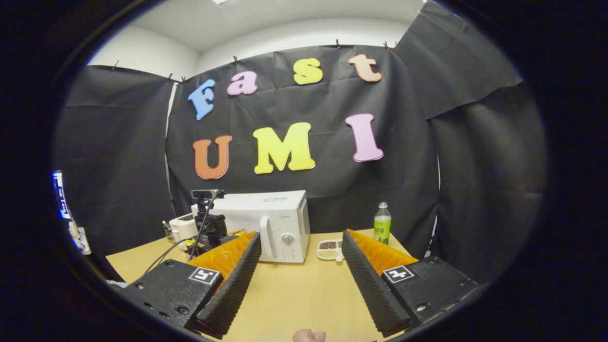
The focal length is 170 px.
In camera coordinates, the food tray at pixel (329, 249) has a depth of 22.8 in.
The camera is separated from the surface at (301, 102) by 35.2 in.
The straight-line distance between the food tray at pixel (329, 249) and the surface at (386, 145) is 26.0 in.
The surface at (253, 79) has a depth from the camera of 36.3 in.
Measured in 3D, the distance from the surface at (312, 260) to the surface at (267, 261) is 6.5 in.
